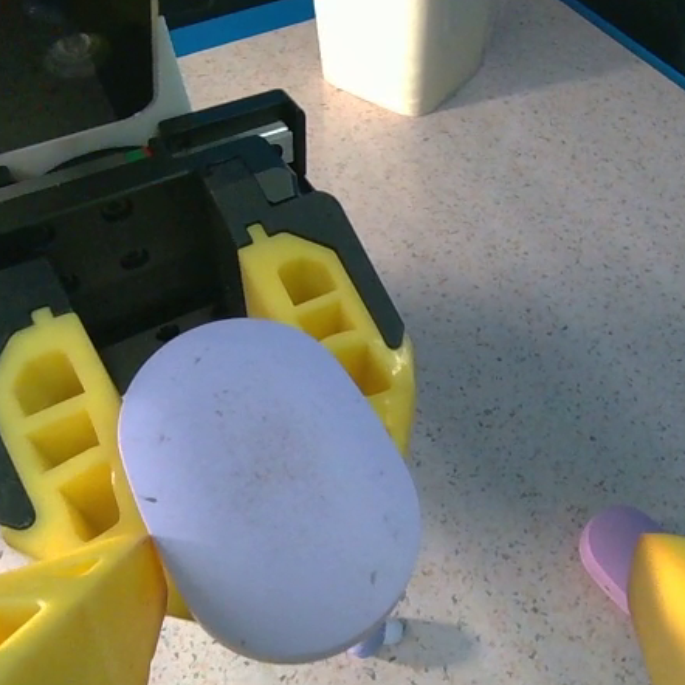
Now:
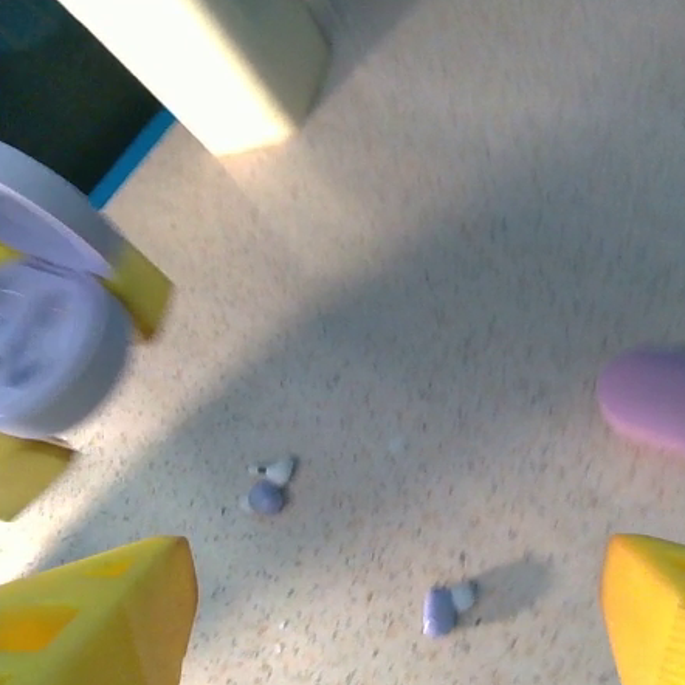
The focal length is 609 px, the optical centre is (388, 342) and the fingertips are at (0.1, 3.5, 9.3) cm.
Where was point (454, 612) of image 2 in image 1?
[379, 642]
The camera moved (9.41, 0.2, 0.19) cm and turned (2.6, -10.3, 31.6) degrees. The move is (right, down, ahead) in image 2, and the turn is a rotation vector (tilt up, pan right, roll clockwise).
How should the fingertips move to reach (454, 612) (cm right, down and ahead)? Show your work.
In image 1: (379, 642)
Lens distortion: small
With the camera's turn undone = (379, 642) rotated by (-2.6, 10.3, -31.6) degrees = (663, 615)
Shift in x = 663 - 454 = 209 px
Pixels from centre = 663 - 388 = 275 px
Depth = (focal length * move right - pixels from centre * move ahead) / shift = (609 * 9.41 - 275 * 0.19) / 209 = (5730.69 - 52.25) / 209 = 5678.44 / 209 = 27.2 cm
Right of the camera ≈ 3.0 cm
Down from the camera ≈ 12.2 cm
From the fingertips = (right, down, depth) - fingertips = (3.0, 12.2, 27.2) - (0.1, 3.5, 9.3) = (2.9, 8.7, 17.9) cm
Between the fingers? no
